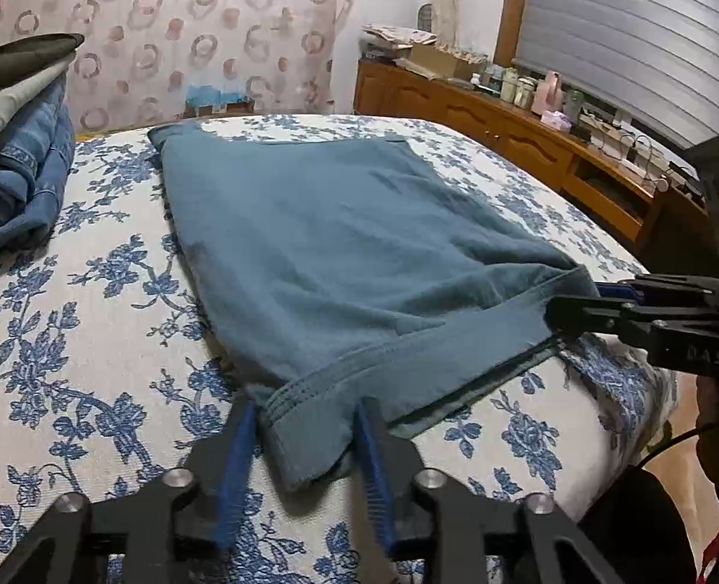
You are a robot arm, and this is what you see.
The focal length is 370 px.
So is the bed located at (14, 397) further from the camera than 220 mm, would you say?
(A) No
(B) Yes

A

Can you see whether the wooden sideboard located at (524, 133) or the spot at pixel (211, 109) is farther from the camera?
(A) the spot at pixel (211, 109)
(B) the wooden sideboard located at (524, 133)

A

i need the depth for the spot at pixel (591, 290)
(A) 341 mm
(B) 60 mm
(C) 191 mm
(D) 107 mm

C

farther from camera: the spot at pixel (104, 557) than the spot at pixel (596, 235)?
(A) No
(B) Yes

A

Distance of the spot at pixel (60, 566) from the lens?
(A) 54 mm
(B) 36 mm

B

What's the distance from my viewpoint to the spot at pixel (341, 550)?
(A) 36 mm
(B) 57 mm
(C) 92 mm
(D) 148 mm

C

Straight-line distance, the bed located at (14, 397) to the wooden sideboard located at (524, 133)?
(A) 1021 mm
(B) 1587 mm
(C) 657 mm

B

